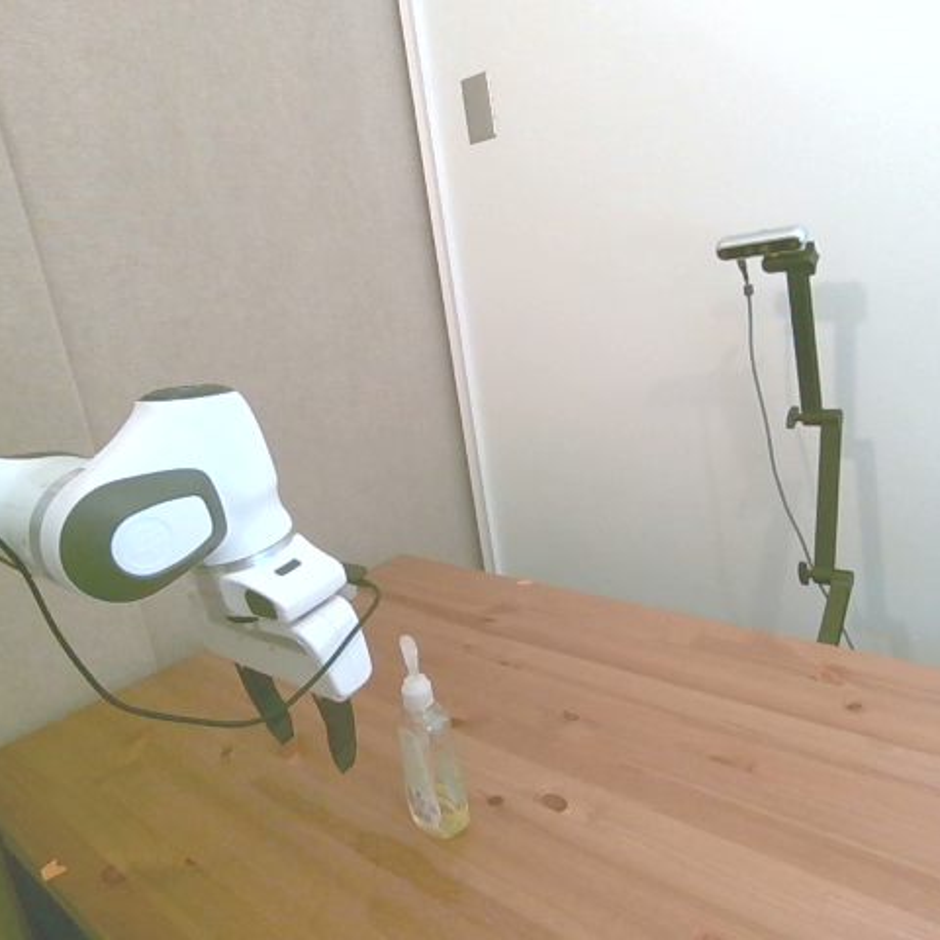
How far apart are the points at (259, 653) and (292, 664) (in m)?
0.045
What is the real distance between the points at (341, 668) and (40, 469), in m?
0.267
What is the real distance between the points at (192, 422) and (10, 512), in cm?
14.3
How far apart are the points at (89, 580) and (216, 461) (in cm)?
11.7
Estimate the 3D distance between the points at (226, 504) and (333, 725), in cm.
21.6
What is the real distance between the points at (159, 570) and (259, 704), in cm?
24.2
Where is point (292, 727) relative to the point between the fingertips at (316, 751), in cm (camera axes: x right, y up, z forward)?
-2.9, 1.3, 2.7
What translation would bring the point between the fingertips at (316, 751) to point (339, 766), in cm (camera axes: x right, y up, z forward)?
3.1, 0.1, -4.0
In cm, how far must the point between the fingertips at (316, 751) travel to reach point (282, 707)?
5.2
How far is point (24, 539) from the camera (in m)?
0.540
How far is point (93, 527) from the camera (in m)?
0.500
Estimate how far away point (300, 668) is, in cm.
62.7
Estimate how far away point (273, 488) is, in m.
0.612
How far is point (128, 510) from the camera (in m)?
0.509
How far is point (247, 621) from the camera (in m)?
0.629
